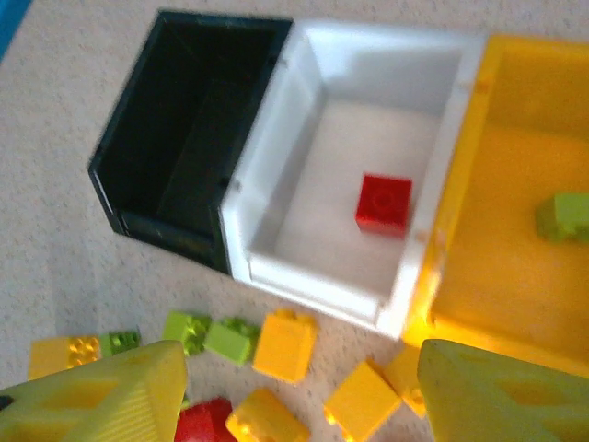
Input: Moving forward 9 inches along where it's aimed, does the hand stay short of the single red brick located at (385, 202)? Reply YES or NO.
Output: NO
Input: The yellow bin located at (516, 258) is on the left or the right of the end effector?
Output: Right
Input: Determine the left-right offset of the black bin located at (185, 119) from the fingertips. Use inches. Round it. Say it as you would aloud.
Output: Four inches to the left
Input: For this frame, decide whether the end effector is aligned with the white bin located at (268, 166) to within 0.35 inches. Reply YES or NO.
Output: NO
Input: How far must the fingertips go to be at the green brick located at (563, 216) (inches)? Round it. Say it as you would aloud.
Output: Eight inches
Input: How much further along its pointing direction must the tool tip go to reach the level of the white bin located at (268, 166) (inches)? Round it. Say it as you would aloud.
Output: Seven inches
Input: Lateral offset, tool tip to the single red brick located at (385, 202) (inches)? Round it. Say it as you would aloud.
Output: Two inches to the right
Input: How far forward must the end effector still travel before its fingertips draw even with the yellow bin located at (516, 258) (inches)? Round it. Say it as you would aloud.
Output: Five inches
